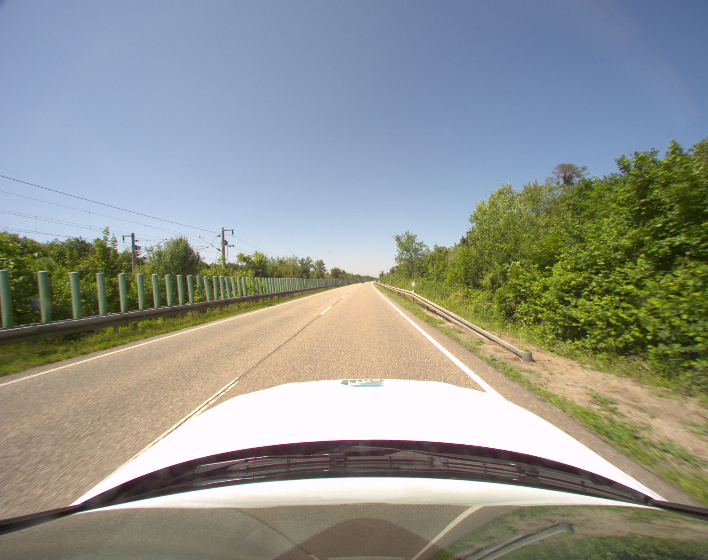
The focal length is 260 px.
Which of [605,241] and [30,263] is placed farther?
[30,263]

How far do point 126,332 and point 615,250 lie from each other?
43.9ft

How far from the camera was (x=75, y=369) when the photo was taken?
4.93m

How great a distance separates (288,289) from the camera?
86.2 feet

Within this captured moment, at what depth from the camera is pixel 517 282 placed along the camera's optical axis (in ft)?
33.4

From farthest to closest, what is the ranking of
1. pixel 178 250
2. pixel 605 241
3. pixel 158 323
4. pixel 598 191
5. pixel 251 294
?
pixel 251 294 > pixel 178 250 > pixel 158 323 > pixel 598 191 > pixel 605 241

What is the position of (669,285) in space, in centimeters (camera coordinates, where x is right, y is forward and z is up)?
(589, 503, -13)

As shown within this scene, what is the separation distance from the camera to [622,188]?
5875 mm

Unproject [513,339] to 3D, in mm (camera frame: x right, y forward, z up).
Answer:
(4001, 6873, -1555)

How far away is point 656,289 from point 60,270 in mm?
17546

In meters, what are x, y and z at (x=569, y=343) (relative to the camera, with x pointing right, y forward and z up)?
(5.02, 6.33, -1.54)

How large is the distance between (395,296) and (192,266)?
51.4ft

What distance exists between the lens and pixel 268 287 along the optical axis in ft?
69.3

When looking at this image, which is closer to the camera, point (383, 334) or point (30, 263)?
point (383, 334)

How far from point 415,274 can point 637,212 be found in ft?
87.3

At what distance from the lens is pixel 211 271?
67.0 ft

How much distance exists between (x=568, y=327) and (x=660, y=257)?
242 centimetres

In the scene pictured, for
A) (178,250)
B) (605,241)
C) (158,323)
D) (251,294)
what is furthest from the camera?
(251,294)

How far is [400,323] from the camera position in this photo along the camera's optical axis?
30.9 feet

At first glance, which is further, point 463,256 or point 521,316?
point 463,256

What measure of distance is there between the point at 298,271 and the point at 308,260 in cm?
731

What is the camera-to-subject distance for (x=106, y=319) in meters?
7.35

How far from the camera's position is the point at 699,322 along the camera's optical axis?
4109mm
